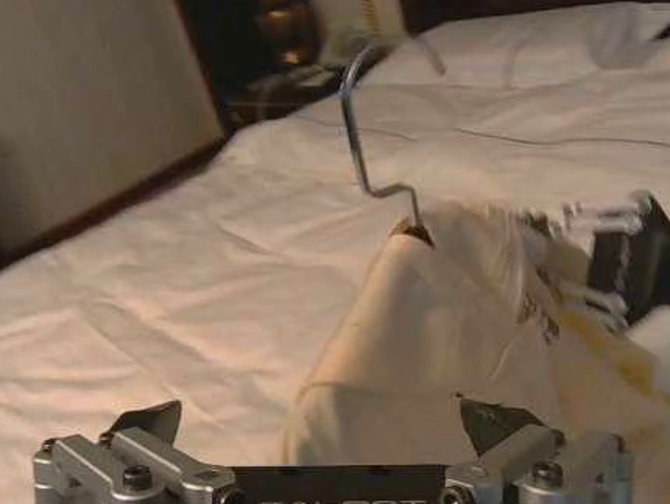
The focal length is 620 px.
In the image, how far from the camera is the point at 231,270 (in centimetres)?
119.3

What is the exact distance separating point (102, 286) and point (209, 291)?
0.31 metres

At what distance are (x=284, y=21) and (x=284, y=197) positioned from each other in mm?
1419

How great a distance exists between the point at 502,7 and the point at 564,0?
219mm

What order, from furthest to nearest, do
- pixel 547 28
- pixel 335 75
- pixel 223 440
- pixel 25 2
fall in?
pixel 25 2
pixel 335 75
pixel 547 28
pixel 223 440

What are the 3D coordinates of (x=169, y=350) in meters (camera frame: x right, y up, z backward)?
(-0.274, -0.162, -0.991)

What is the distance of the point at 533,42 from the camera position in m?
1.74

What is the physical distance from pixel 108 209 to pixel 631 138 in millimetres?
3132

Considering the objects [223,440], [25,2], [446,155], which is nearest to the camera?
[223,440]

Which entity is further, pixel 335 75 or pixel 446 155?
pixel 335 75

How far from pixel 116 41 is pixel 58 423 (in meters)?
3.09

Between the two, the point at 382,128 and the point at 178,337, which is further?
the point at 382,128

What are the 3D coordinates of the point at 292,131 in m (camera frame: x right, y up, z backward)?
(-0.117, 0.323, -1.662)

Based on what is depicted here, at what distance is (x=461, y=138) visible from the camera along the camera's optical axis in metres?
1.28

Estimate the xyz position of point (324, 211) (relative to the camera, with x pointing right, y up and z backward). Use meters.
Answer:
(-0.023, 0.085, -1.306)

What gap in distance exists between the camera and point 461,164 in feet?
3.92

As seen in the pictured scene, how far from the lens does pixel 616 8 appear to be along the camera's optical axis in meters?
1.77

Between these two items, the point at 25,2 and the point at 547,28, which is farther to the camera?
the point at 25,2

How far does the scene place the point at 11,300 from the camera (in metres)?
1.34

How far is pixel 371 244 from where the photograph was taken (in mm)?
1106

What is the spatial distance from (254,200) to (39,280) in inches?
21.34

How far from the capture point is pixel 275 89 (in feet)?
8.11

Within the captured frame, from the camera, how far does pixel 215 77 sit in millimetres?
3752
